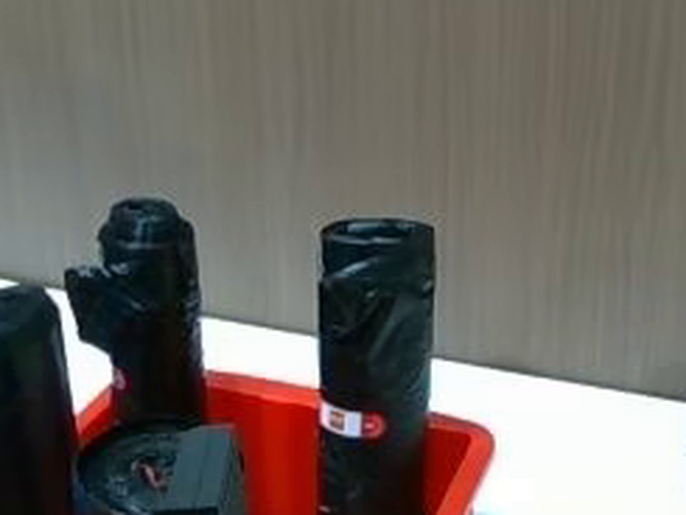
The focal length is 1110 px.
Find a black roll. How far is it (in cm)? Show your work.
Location: (373, 258)
Opposite edges: (324, 419), (425, 420)
Size in the image = √((425 - 324)² + (420 - 419)²) = 101 px
True size ≈ 4.0 cm
Depth = focal length × true size / size in the image = 1110 × 4.0 / 101 = 44.0 cm
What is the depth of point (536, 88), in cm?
59.1
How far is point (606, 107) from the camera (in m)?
0.583
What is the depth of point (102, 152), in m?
0.694
